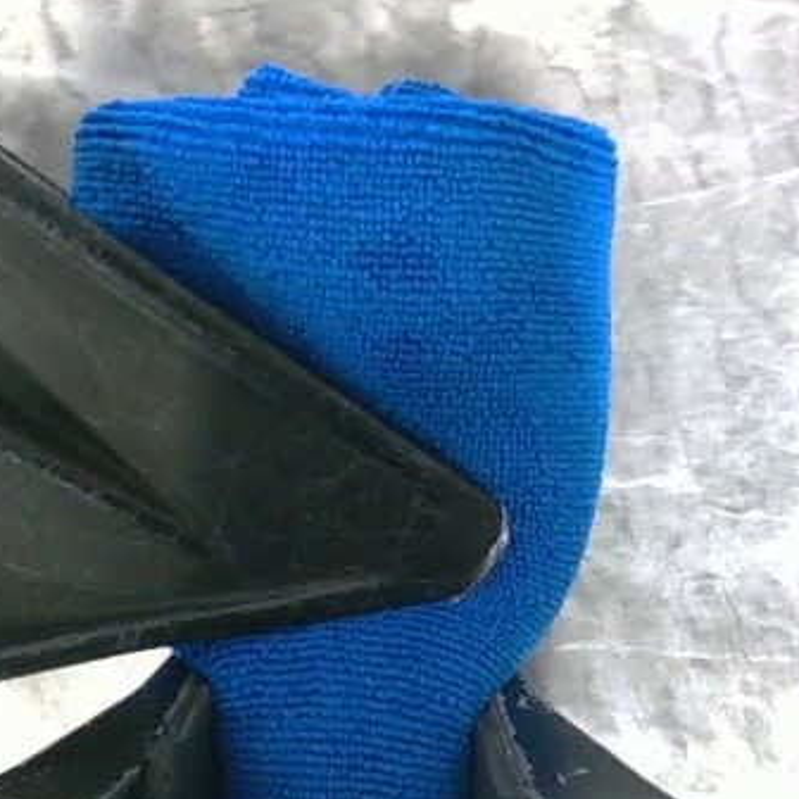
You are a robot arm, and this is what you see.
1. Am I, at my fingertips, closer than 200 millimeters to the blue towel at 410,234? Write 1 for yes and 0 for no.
1
